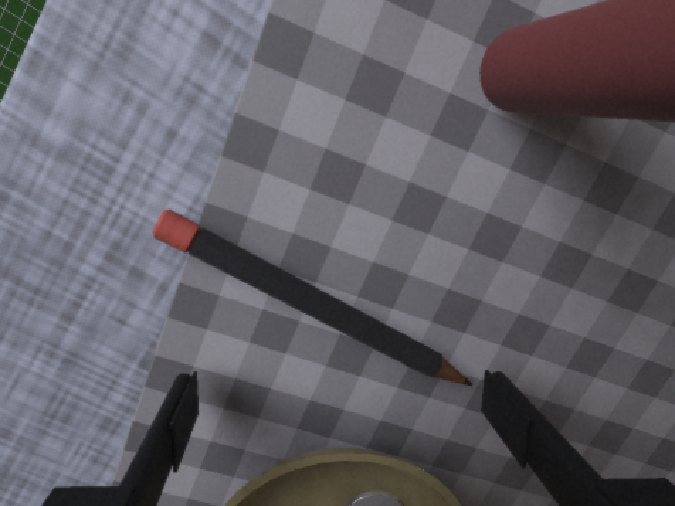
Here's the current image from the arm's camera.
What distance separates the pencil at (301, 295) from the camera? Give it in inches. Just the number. 5.4
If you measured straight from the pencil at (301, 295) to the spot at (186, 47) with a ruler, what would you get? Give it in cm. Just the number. 7.5
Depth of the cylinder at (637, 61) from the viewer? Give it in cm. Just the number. 7.6
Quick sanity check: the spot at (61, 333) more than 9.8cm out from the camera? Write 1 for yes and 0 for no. 1
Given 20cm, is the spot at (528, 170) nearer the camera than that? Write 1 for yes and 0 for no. 1
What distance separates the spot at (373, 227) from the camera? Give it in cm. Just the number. 14.3
